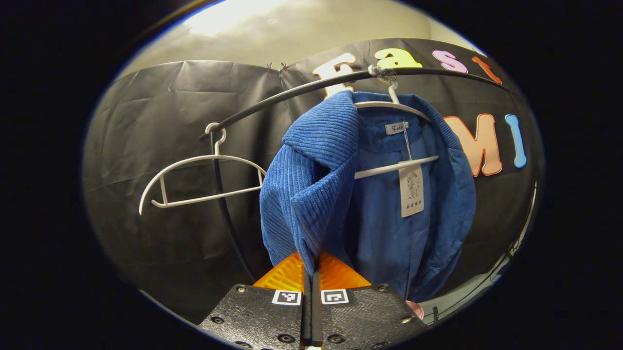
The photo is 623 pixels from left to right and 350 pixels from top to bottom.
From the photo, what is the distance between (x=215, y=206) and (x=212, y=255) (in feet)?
0.70

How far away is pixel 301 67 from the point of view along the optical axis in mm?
800

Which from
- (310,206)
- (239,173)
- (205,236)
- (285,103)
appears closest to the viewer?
(310,206)

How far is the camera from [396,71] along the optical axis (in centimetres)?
16.0

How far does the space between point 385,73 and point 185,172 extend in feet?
2.01

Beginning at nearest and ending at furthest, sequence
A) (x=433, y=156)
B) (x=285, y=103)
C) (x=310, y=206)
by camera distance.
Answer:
(x=310, y=206) < (x=433, y=156) < (x=285, y=103)

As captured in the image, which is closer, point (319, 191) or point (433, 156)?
point (319, 191)

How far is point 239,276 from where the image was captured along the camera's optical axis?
0.46m

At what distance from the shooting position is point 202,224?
1.381 feet

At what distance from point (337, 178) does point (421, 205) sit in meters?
0.17

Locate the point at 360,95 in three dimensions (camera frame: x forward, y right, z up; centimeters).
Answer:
(15.5, 5.8, 11.2)

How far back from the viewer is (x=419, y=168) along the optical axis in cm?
18.2

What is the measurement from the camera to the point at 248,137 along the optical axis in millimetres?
629

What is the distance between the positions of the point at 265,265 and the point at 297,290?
0.63 meters

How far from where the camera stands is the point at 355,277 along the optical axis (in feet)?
0.27

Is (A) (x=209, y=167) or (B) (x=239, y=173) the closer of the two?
(A) (x=209, y=167)

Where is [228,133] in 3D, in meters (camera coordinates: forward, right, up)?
(0.556, -0.344, 0.207)

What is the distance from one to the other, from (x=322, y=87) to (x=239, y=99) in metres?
0.62

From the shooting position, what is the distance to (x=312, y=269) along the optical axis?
0.09 m

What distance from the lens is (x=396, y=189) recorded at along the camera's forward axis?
0.612ft

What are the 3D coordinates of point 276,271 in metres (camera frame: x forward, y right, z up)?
(0.088, -0.025, -0.073)

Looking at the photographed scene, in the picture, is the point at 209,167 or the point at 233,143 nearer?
the point at 209,167

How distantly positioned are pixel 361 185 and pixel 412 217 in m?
0.11
